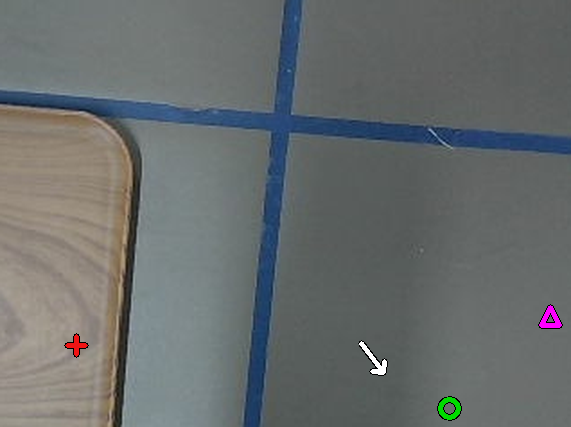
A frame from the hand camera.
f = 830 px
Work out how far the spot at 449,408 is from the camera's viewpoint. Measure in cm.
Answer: 50.2
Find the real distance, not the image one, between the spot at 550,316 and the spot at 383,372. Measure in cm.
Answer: 10.2
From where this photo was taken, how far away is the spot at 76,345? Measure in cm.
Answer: 47.6
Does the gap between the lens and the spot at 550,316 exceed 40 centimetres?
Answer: yes
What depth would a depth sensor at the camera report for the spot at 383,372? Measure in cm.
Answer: 49.6
